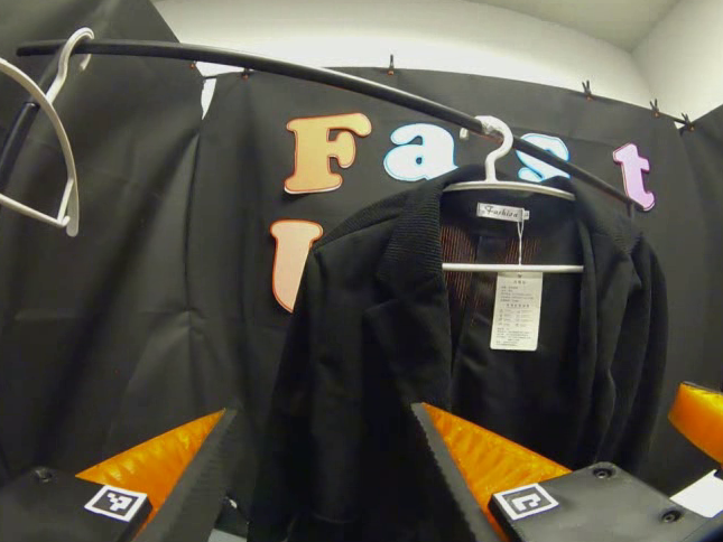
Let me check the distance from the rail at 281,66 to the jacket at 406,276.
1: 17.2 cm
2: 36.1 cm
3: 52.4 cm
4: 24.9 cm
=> 4: 24.9 cm
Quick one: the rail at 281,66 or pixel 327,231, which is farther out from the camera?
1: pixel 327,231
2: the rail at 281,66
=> 1: pixel 327,231
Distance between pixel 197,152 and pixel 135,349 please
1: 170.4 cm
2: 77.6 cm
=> 2: 77.6 cm
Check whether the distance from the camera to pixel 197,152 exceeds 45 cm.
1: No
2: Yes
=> 2: Yes
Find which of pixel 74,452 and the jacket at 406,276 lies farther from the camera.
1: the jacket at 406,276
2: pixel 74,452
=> 2: pixel 74,452
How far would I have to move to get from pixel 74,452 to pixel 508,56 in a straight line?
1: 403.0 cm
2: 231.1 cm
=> 2: 231.1 cm
